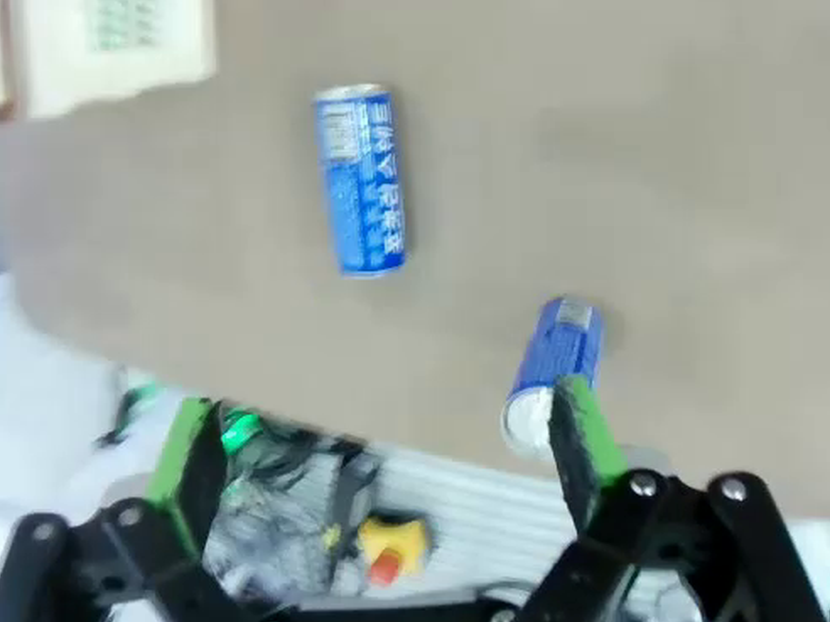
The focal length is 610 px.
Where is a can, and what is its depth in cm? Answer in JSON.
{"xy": [355, 115], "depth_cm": 40.7}
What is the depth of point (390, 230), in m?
0.439
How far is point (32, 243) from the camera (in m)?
0.664
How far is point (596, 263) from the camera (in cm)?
42.7
